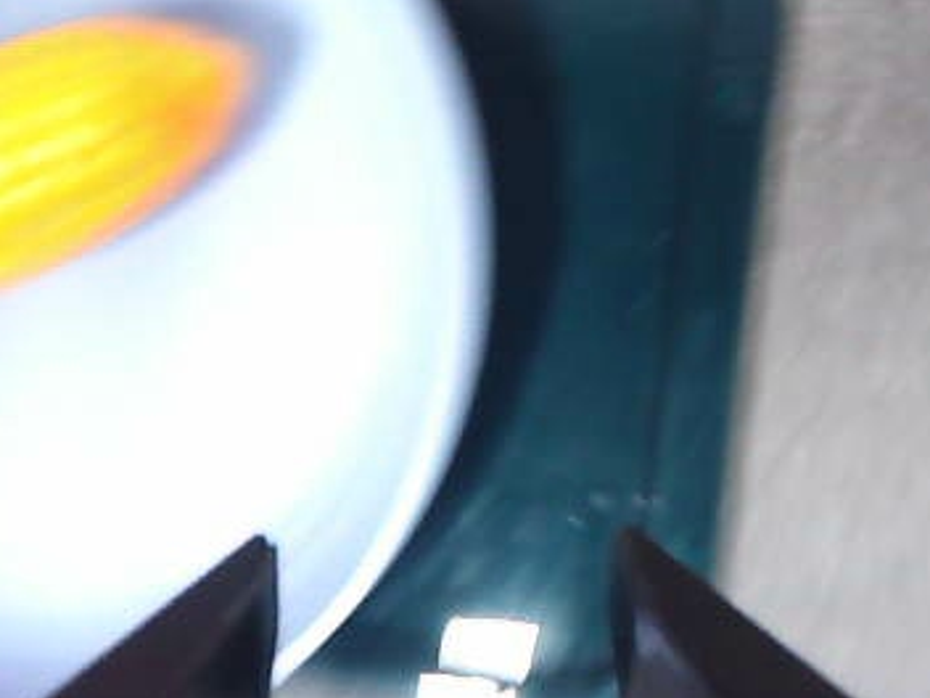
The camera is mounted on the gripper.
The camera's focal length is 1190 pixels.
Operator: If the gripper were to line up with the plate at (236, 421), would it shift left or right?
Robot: Left.
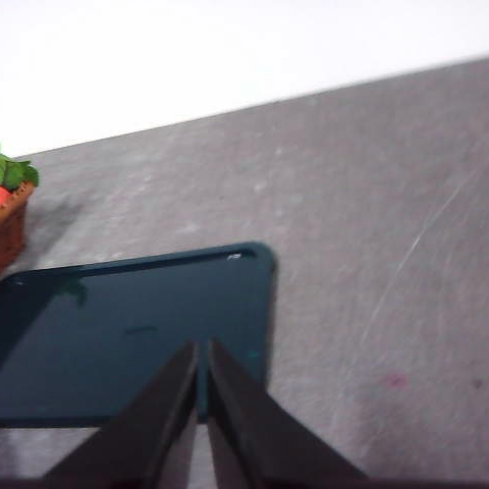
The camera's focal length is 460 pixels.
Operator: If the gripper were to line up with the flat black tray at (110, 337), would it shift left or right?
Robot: Left.
